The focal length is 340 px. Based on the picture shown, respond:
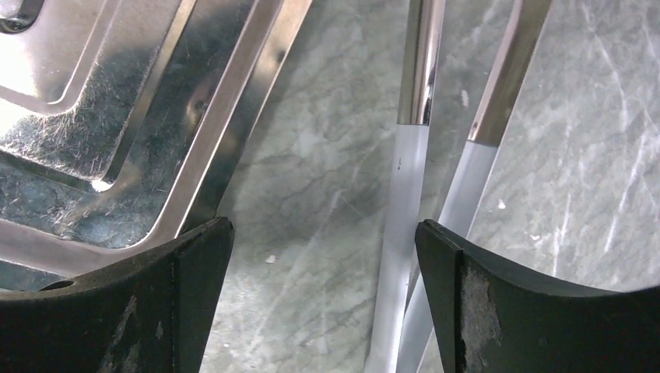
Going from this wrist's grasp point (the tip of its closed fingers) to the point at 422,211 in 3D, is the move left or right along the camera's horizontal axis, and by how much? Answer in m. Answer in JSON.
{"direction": "right", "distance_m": 0.052}

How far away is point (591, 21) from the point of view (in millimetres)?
191

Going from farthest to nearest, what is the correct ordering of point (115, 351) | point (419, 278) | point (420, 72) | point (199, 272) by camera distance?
point (419, 278)
point (420, 72)
point (199, 272)
point (115, 351)

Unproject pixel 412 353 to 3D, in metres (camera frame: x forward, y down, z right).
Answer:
(0.195, 0.098, 0.045)

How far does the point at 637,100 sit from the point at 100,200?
0.304m

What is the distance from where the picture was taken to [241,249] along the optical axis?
15.8 cm

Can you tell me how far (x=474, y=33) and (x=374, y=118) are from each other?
0.069 m

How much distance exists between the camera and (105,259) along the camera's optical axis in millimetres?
142

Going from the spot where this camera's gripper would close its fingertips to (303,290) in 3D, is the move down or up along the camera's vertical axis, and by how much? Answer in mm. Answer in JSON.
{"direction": "down", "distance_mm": 35}

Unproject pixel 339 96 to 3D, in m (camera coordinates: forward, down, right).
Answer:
(0.158, -0.041, 0.002)

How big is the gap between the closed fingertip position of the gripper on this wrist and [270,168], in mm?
36

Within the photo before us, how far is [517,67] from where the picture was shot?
183mm

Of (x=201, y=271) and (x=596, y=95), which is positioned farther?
(x=596, y=95)

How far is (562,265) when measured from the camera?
21.8 cm

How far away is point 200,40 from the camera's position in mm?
138

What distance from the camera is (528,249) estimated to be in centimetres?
20.8

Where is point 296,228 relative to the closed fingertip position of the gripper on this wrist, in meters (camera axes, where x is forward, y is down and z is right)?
(0.014, 0.002, -0.013)

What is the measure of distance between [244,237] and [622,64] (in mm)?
242

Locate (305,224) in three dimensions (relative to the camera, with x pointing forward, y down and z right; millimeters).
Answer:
(164, 19, -15)

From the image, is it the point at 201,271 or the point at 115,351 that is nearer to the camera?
the point at 115,351

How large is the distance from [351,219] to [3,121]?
0.476 feet

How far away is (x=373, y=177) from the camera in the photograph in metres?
0.170

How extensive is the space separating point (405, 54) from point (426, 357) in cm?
17.2

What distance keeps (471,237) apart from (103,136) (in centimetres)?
18.8

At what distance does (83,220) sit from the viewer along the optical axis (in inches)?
5.40

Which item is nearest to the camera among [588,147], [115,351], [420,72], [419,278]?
[115,351]

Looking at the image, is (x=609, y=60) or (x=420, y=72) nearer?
(x=420, y=72)
